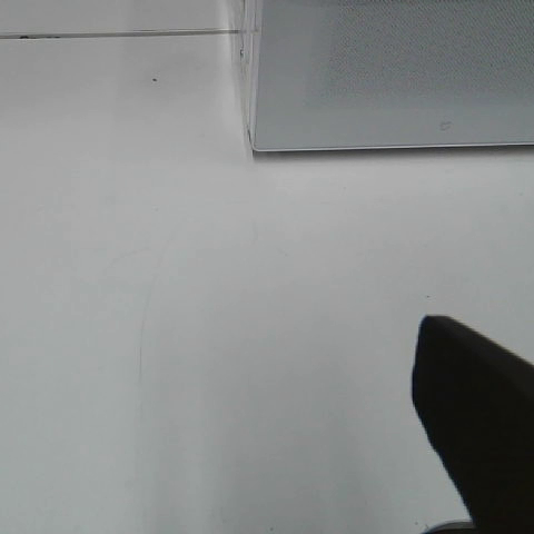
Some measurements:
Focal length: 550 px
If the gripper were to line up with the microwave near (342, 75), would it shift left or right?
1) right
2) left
1
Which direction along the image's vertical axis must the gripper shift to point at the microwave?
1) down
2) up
2
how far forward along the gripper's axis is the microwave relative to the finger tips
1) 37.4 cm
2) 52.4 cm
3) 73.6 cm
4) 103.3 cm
1
